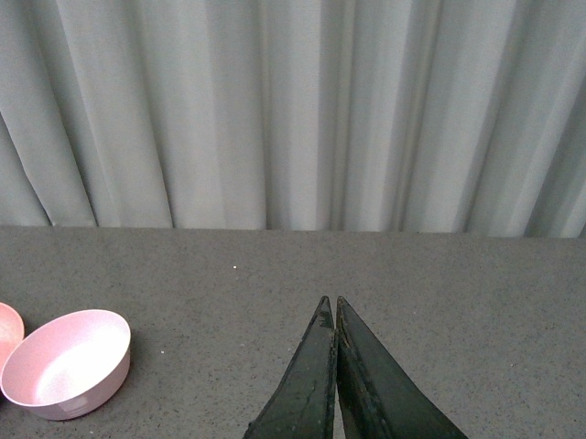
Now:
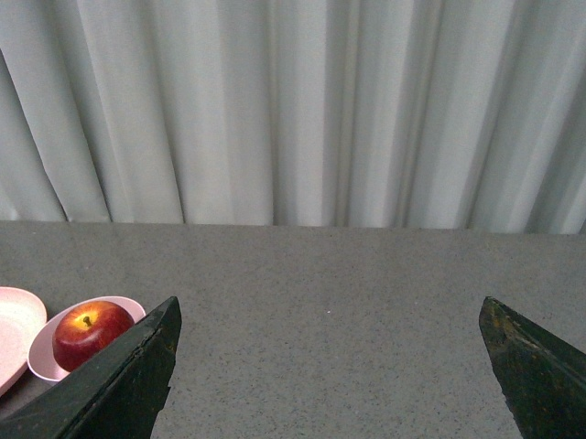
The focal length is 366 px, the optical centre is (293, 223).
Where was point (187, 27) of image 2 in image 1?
[173, 23]
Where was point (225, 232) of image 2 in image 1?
[216, 237]
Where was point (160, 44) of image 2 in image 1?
[146, 41]
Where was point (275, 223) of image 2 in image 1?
[268, 227]
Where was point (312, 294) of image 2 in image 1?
[306, 303]
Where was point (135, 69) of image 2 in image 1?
[118, 67]
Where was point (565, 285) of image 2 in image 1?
[567, 293]
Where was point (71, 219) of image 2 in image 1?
[55, 224]
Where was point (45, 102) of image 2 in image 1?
[23, 102]
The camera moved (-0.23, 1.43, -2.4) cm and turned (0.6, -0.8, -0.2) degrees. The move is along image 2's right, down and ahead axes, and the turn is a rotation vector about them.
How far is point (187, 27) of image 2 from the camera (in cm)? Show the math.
Match in image 1: (173, 23)
Lens distortion: small
Corrected for the turn = (173, 23) rotated by (-0.6, 0.8, 0.2) degrees = (180, 28)
Disparity in x = 180 - 187 = -7 px, too small to triangulate
Depth by eye ≈ 53.6 cm
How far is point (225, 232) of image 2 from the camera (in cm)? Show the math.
Match in image 1: (216, 237)
Lens distortion: small
Corrected for the turn = (216, 237) rotated by (-0.6, 0.8, 0.2) degrees = (221, 241)
Disparity in y = 241 - 232 = 9 px, too small to triangulate
Depth by eye ≈ 69.0 cm
